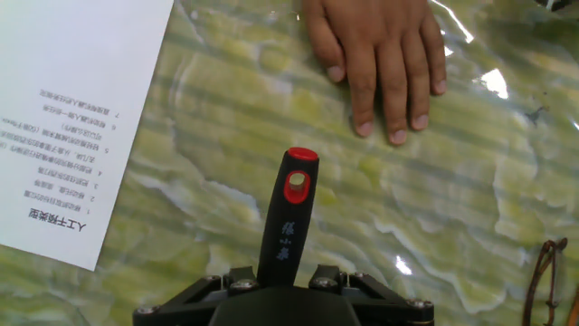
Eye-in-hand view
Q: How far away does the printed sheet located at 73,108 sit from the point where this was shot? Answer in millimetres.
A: 361
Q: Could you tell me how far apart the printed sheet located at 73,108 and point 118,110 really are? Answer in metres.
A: 0.038
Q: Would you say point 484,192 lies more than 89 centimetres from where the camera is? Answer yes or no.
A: No
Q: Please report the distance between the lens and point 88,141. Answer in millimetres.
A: 362
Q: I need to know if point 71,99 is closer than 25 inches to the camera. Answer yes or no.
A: Yes
